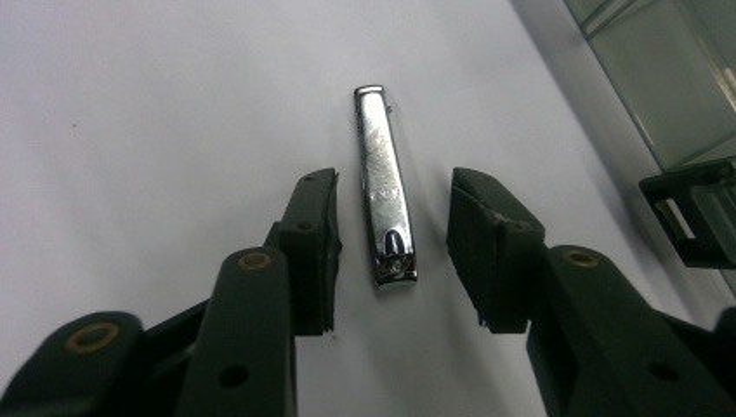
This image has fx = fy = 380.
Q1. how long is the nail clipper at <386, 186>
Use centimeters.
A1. 5.6 centimetres.

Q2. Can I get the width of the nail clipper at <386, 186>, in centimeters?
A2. 1.1 centimetres.

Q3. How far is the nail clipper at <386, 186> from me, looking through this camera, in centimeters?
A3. 10.7 centimetres.

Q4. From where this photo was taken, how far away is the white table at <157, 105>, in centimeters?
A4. 11.2 centimetres.

